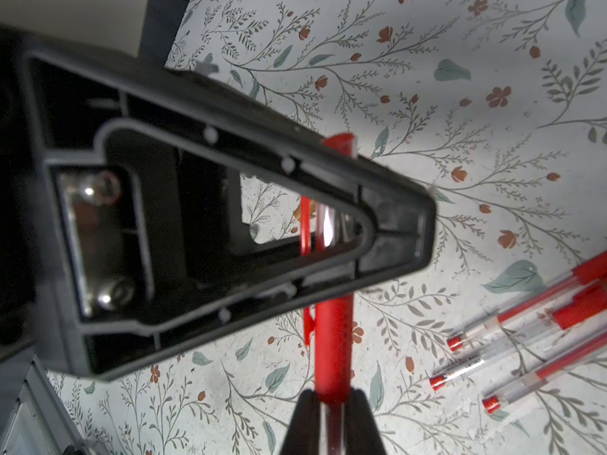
[request] How far back from the lens is point (269,374) (mm)? No need to be exact.
[reply] 286
[request] From the camera's point of view, how much farther is point (313,109) than point (596,224) (mm)? No need to be exact.
[reply] 154
[request] Camera distance of point (355,75) (mm)? No need to be exact.
[reply] 305
[request] How far does the camera sit from point (570,410) (mm)? No need to be exact.
[reply] 162
[request] What depth does the camera see point (406,424) at (mm)? No need to be exact.
[reply] 211
[request] Estimate how far point (406,424) lies from point (596,224) in the physical scene. I need it in mm. No need to be exact.
[reply] 170
[request] What's the camera depth reading for point (181,373) (mm)? No need to be exact.
[reply] 352
